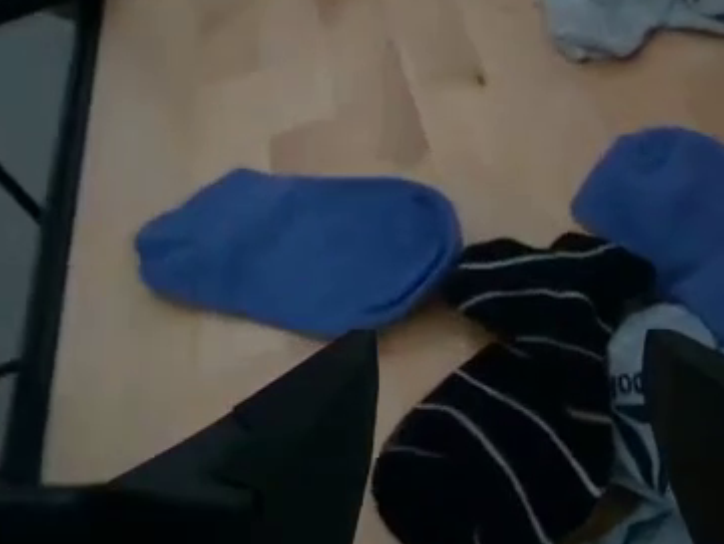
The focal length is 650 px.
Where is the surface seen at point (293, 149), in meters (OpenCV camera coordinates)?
(-0.037, -0.069, 0.373)

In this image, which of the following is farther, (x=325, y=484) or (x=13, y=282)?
(x=13, y=282)

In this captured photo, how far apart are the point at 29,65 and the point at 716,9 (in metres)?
0.475

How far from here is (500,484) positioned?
0.705ft

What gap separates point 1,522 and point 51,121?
0.473 metres

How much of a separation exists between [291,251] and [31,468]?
5.79 inches

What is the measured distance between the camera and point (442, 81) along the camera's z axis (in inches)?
14.42

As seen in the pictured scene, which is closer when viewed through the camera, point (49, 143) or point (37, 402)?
point (37, 402)

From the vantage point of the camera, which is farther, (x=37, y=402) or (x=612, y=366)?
(x=37, y=402)

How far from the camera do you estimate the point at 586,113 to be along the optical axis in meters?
0.322

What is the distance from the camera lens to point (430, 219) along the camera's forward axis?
29.1 cm

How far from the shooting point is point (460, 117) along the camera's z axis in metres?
0.347

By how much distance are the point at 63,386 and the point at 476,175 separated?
0.732 feet

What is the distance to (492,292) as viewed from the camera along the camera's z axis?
0.255 metres

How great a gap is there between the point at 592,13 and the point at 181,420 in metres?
0.296

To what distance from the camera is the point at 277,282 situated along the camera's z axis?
315 millimetres

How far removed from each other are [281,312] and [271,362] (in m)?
0.023

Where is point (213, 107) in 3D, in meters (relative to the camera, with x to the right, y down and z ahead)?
(-0.091, -0.103, 0.416)

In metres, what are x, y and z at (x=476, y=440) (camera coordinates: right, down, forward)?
(0.040, 0.058, 0.225)

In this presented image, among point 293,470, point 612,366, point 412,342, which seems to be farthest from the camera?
point 412,342

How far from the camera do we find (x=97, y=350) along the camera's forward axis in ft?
1.105

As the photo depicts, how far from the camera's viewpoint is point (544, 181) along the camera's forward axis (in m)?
0.307

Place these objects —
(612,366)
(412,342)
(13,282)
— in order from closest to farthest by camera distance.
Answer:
(612,366), (412,342), (13,282)
